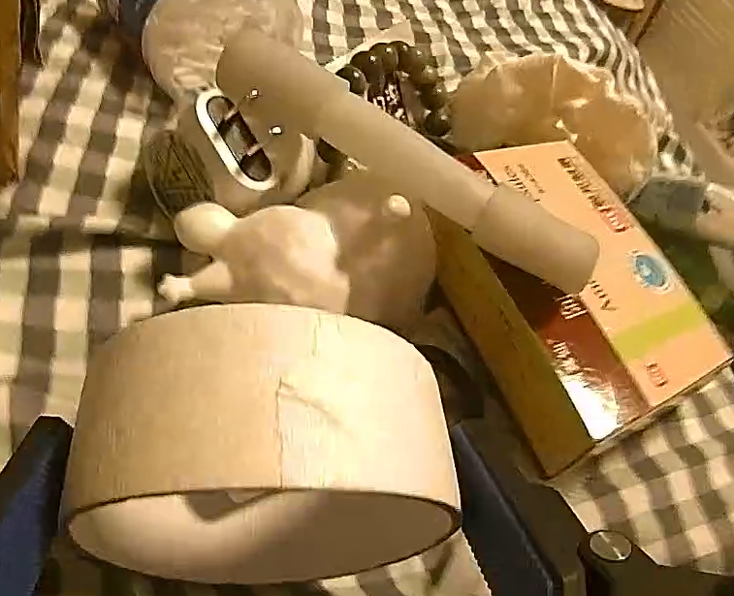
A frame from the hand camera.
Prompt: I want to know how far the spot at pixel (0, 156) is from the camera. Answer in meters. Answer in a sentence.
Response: The spot at pixel (0, 156) appears at a camera distance of 0.153 meters.

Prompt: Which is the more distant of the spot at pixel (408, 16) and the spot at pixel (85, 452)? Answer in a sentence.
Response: Between the spot at pixel (85, 452) and the spot at pixel (408, 16), the one that lies farther from the camera is the spot at pixel (408, 16).

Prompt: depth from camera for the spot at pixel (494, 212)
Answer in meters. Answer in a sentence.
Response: From the viewpoint of this photo, the spot at pixel (494, 212) is 0.160 meters away.

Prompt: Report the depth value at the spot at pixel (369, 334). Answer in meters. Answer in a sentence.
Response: From the lens, the spot at pixel (369, 334) is about 0.097 meters away.

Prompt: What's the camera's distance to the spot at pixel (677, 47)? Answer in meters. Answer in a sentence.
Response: The photo places the spot at pixel (677, 47) at a depth of 2.108 meters.

